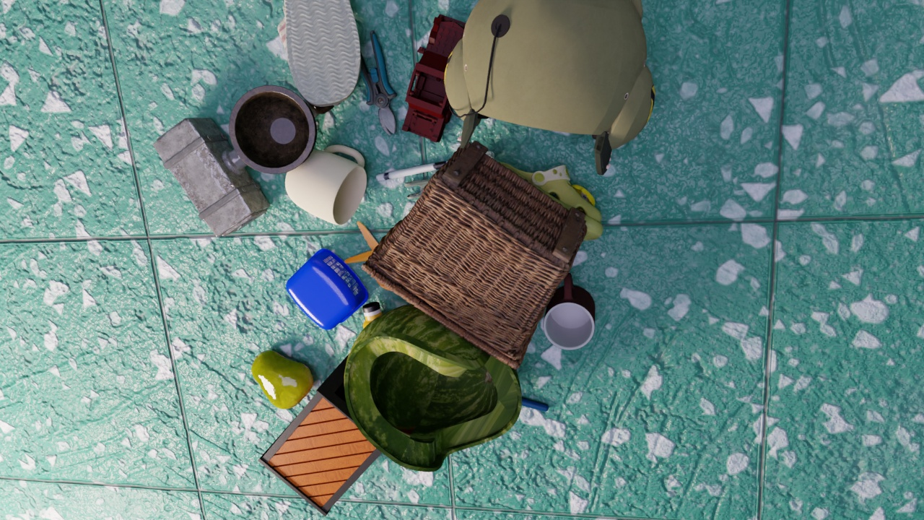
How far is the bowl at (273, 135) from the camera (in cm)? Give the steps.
Edge pixels: (228, 130), (316, 130)
Actual span across the view ≈ 12.6 cm
Span in pixels = 316 − 228 = 88 px
Focal length ≈ 660 px
Depth = focal length × actual span / span in pixels = 660 × 12.6 / 88 = 94.5 cm
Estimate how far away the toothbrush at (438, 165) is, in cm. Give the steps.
Edge pixels: (375, 178), (493, 154)
Actual span across the view ≈ 18.0 cm
Span in pixels = √((493 − 375)² + (178 − 154)²) = 120 px
Depth = focal length × actual span / span in pixels = 660 × 18.0 / 120 = 99.0 cm
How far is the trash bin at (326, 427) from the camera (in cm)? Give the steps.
Edge pixels: (345, 359), (261, 461)
Actual span across the view ≈ 21.6 cm
Span in pixels = √((345 − 261)² + (461 − 359)²) = 132 px
Depth = focal length × actual span / span in pixels = 660 × 21.6 / 132 = 108.0 cm
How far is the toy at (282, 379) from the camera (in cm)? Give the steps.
Edge pixels: (258, 354), (303, 398)
Actual span across the view ≈ 10.7 cm
Span in pixels = √((303 − 258)² + (398 − 354)²) = 63 px
Depth = focal length × actual span / span in pixels = 660 × 10.7 / 63 = 112.1 cm
